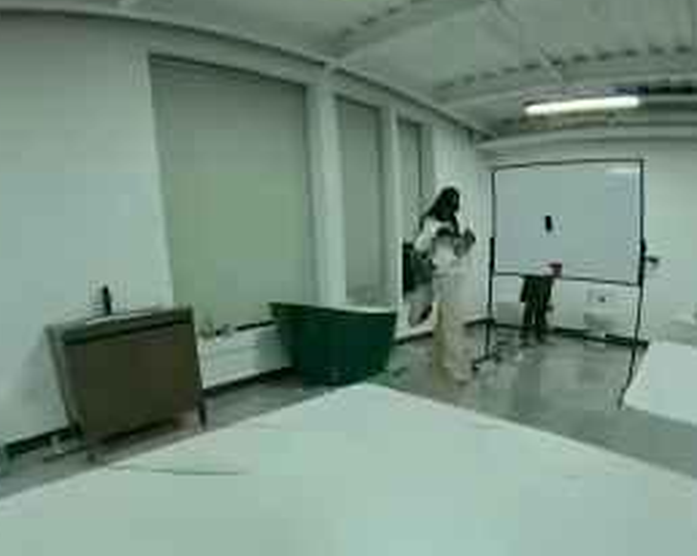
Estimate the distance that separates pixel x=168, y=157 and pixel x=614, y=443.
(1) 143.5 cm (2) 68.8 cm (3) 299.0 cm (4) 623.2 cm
(3)

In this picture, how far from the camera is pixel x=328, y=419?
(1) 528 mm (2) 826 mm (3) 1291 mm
(1)

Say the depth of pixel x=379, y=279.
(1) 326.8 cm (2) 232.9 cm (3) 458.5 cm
(3)

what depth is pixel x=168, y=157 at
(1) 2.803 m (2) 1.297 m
(1)

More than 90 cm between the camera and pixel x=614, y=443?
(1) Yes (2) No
(1)

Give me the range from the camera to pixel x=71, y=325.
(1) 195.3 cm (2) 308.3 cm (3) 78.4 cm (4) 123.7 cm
(1)

